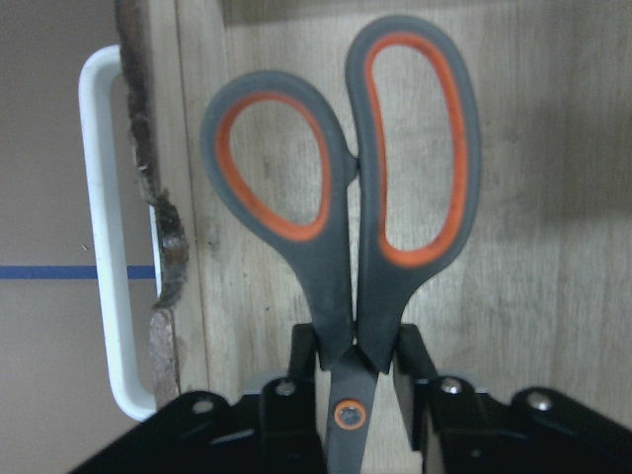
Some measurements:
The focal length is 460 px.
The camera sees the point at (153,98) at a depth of 164mm.
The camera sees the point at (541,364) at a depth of 229mm.
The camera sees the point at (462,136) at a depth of 168mm.
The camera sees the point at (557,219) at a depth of 224mm.
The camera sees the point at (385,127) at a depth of 225mm.
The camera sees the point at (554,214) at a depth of 224mm.
